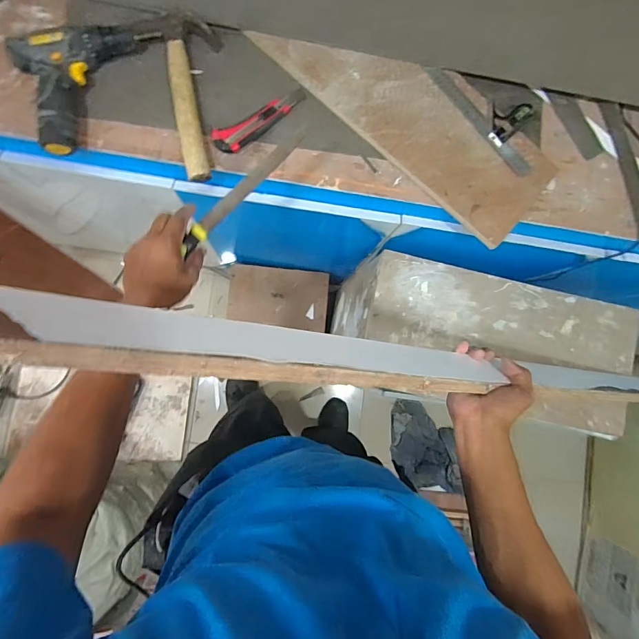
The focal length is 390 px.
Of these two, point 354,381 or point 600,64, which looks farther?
point 600,64

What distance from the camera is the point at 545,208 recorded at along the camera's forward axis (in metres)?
0.746

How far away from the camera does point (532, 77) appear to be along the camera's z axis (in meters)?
0.760

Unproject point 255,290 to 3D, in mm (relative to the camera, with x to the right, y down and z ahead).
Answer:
(-197, -90, 1220)

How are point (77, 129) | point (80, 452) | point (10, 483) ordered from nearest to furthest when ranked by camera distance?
point (10, 483) → point (80, 452) → point (77, 129)

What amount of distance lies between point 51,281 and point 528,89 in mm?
1134

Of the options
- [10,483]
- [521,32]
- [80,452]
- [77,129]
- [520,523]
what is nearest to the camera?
[10,483]

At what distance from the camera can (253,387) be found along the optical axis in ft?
4.630

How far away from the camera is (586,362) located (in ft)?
2.849

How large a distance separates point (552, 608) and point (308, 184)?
64.8 cm

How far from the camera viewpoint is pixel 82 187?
131.1 cm

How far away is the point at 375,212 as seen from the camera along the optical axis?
749 mm

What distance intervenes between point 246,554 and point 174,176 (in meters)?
0.642

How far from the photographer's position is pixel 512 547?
0.408 meters

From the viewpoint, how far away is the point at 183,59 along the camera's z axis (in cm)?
64.6

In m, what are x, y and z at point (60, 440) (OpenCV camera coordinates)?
(-0.237, 0.111, 0.361)

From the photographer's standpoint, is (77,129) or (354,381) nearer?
(354,381)

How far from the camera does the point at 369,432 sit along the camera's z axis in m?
1.461

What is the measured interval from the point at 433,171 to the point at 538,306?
0.403 meters

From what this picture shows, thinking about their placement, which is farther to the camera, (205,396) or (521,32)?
(205,396)

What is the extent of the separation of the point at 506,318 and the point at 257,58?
27.69 inches

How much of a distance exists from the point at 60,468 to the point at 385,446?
4.059 ft

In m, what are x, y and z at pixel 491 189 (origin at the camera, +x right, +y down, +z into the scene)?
(0.300, -0.227, 0.687)
